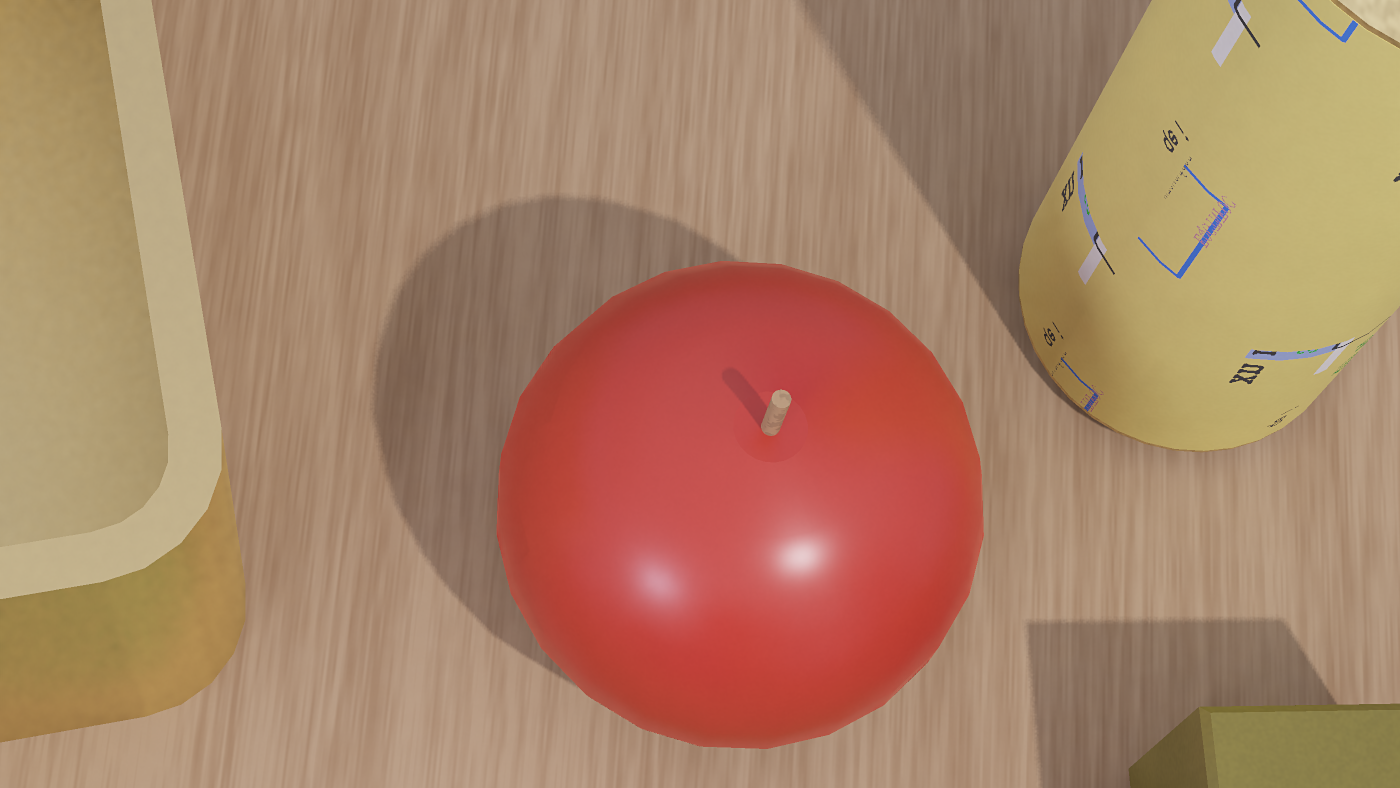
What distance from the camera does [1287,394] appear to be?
0.40 m

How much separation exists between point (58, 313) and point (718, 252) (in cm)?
10.3

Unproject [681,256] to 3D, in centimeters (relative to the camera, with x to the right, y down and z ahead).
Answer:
(-0.3, -2.2, 42.4)

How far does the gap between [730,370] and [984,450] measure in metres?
0.08

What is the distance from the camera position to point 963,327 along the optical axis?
0.42 m

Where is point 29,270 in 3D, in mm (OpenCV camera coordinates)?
(-102, -19, 408)

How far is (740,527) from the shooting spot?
0.34 metres

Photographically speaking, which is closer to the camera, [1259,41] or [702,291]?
[1259,41]

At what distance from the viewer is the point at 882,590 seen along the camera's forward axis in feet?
1.15

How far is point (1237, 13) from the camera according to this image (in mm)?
321

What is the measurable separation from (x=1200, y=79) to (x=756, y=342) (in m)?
0.07

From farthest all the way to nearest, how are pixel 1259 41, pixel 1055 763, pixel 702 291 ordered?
pixel 1055 763 → pixel 702 291 → pixel 1259 41

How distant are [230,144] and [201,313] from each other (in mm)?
88

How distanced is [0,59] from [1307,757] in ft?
0.74

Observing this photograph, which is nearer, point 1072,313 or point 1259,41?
point 1259,41

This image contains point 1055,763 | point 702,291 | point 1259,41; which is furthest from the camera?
point 1055,763

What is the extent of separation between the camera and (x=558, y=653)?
0.36 m

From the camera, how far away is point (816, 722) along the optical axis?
0.36 m

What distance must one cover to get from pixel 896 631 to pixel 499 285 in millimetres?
99

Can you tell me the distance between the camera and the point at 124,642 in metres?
0.35

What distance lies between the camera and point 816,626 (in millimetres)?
348

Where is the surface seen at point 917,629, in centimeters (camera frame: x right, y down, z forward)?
(2.9, 3.2, 35.8)
